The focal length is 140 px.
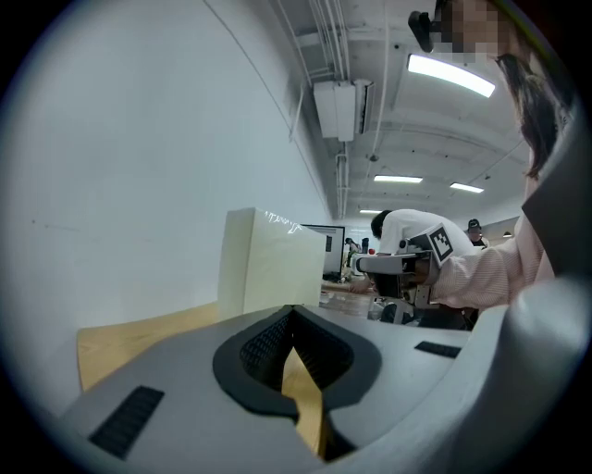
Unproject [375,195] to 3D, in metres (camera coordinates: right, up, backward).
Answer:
(2.990, 1.545, -4.697)

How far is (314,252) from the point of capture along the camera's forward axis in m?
0.273

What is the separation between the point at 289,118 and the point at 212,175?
107.5 cm

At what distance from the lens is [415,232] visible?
0.649m

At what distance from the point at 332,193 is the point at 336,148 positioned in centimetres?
155.8

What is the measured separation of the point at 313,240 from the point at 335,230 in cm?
96.6

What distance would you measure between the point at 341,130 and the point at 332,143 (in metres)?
1.070

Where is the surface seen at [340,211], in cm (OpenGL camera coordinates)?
(155.3, 86.7, -456.8)

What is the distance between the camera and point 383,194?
461.2cm

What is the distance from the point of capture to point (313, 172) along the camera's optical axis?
2.053 meters

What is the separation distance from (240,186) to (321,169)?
2.486 m

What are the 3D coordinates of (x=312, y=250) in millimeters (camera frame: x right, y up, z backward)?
(33, -26, -264)

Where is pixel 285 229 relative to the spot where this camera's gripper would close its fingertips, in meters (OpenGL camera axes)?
(-0.021, 0.064, -0.075)

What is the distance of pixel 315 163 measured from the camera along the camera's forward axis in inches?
85.92

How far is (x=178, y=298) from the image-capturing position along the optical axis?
15.16 inches

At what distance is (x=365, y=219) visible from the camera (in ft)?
15.562

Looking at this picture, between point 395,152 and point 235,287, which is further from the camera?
point 395,152

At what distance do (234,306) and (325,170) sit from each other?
11.536ft

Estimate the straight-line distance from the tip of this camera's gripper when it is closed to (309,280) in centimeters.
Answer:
15.1

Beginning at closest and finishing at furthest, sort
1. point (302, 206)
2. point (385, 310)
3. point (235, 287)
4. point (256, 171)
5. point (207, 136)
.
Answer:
point (235, 287) → point (207, 136) → point (256, 171) → point (385, 310) → point (302, 206)

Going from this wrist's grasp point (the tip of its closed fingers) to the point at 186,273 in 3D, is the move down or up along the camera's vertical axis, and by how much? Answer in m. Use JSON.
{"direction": "down", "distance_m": 0.078}

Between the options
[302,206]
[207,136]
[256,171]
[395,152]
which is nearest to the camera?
[207,136]

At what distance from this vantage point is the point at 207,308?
1.534ft

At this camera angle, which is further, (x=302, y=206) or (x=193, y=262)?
(x=302, y=206)

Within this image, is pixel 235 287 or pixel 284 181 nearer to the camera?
pixel 235 287

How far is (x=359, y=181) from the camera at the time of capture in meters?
4.178

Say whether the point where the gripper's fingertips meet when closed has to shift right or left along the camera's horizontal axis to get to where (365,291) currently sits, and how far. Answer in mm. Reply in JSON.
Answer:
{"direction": "right", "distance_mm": 495}
